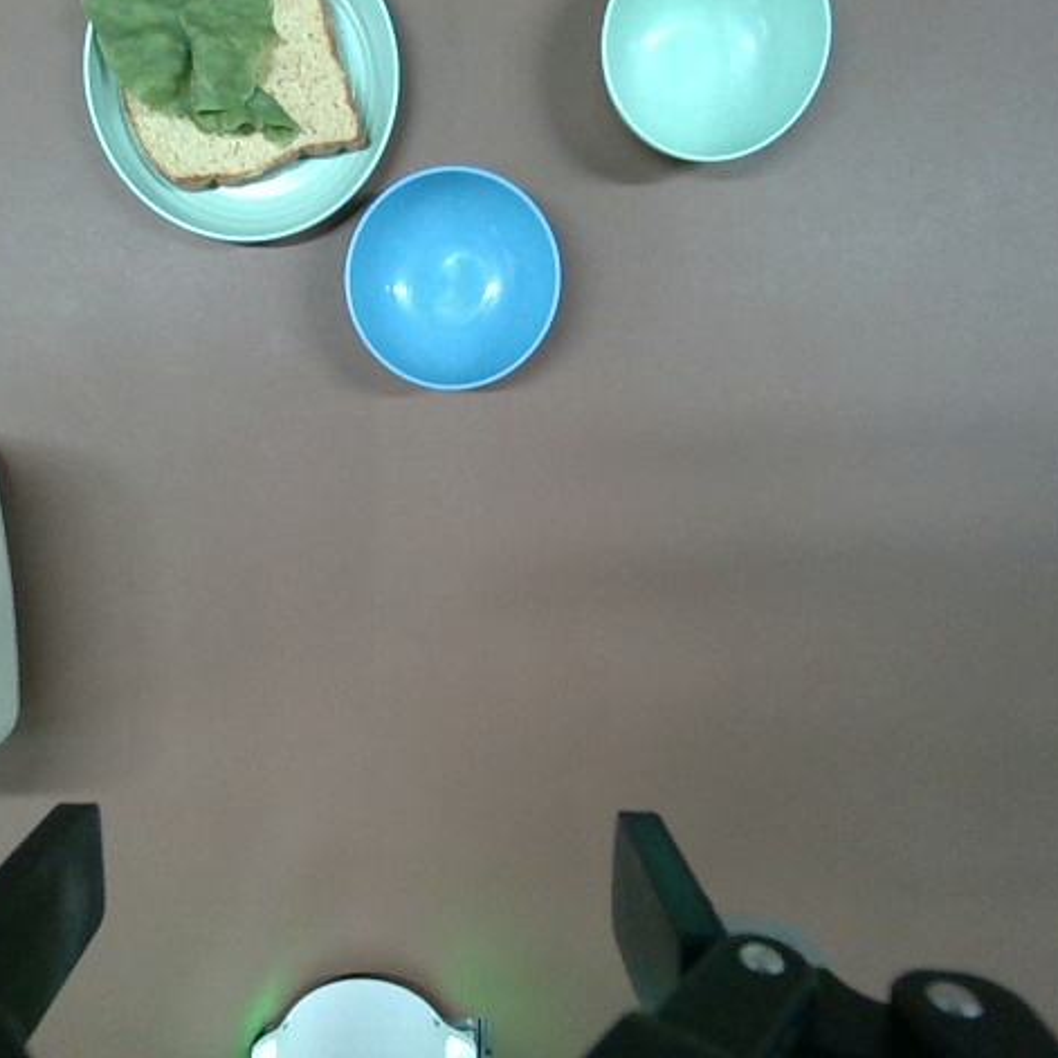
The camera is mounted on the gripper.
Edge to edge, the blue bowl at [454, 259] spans 135 mm.
